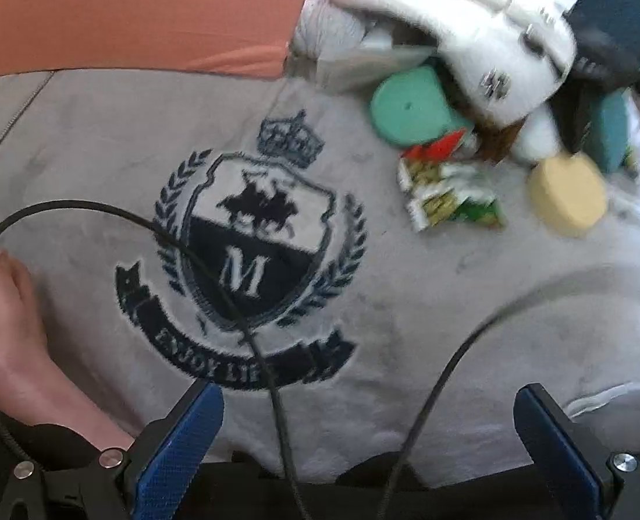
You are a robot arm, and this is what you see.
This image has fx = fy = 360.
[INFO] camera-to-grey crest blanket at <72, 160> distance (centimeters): 18.9
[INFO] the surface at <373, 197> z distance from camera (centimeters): 22.2
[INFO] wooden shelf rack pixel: not in view
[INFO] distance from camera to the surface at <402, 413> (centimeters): 17.5
